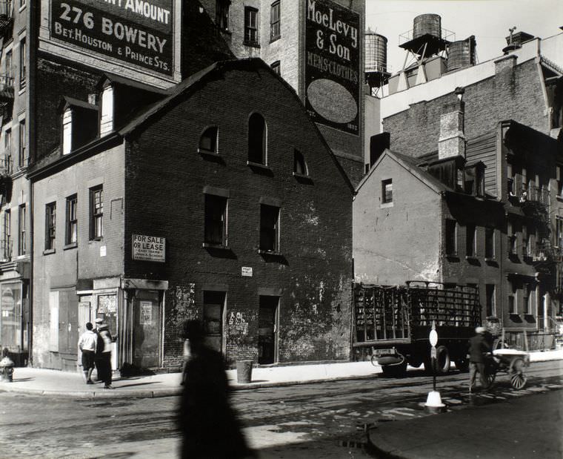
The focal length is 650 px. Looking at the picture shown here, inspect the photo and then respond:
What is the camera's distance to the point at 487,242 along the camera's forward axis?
35.2 metres

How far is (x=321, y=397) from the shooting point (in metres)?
14.8

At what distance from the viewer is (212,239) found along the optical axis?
74.8 ft

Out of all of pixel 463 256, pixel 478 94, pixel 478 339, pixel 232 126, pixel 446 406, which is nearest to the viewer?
pixel 446 406

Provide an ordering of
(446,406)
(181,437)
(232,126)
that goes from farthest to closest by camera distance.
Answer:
(232,126) > (446,406) > (181,437)

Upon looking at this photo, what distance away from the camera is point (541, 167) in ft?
128

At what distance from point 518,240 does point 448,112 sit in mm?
8401

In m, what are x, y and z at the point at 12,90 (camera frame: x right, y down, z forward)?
(-11.39, -5.86, 27.34)

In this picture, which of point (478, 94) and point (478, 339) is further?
point (478, 94)

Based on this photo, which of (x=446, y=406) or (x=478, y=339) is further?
(x=478, y=339)

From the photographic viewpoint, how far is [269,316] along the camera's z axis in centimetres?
2411

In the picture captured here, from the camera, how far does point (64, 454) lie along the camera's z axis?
8383 millimetres

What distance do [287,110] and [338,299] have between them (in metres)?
7.95

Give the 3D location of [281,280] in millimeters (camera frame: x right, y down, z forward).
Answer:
(-14, 1936, 24484)

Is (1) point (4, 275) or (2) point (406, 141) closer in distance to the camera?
(1) point (4, 275)

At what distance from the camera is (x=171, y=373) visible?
20453 mm

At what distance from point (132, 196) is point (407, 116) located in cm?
2935

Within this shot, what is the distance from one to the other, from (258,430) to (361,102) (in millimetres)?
33038

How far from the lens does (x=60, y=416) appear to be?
1202cm

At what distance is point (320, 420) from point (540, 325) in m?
29.7

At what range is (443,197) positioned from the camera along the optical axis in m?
32.5

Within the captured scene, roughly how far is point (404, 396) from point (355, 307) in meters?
5.55

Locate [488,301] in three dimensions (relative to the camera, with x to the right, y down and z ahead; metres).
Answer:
(11.21, 3.89, 35.00)
